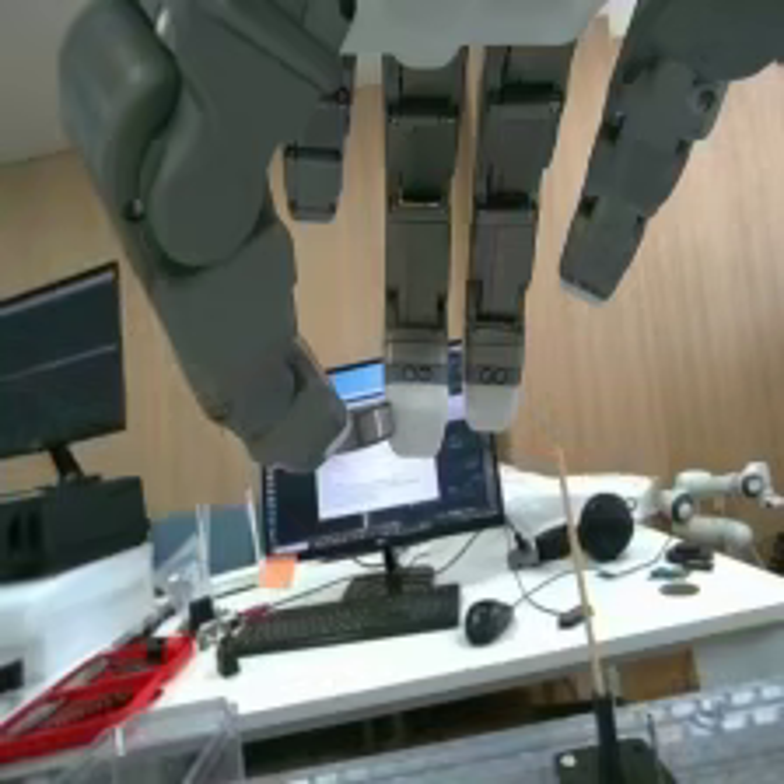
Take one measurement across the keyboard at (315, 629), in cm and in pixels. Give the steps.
Physical size ≈ 41.1 cm
Opposite edges: (218, 650), (455, 600)
Size in the image = √((455 - 218)² + (650 - 600)²) = 242 px
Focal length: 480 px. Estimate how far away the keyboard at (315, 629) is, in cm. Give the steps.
Distance = focal length · physical size / size in the image = 480 · 41.1 / 242 = 81.5 cm
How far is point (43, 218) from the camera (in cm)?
268.9
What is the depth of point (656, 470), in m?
2.46
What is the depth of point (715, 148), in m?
2.74
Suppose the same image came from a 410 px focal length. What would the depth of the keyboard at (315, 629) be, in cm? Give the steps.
Distance = focal length · physical size / size in the image = 410 · 41.1 / 242 = 69.6 cm
